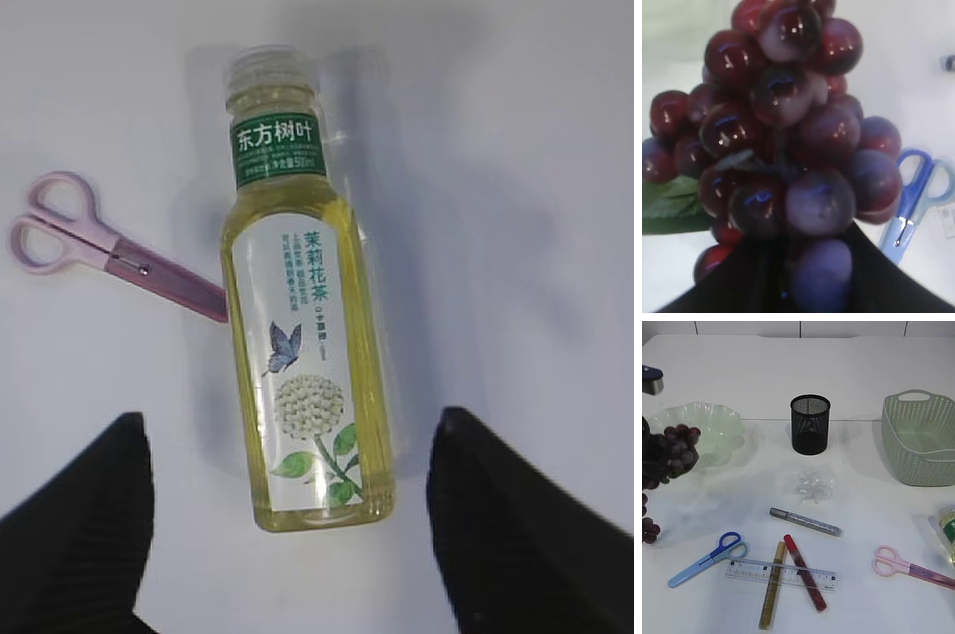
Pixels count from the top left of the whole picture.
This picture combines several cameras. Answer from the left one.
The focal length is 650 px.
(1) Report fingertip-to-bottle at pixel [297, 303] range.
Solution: roughly 13.9cm
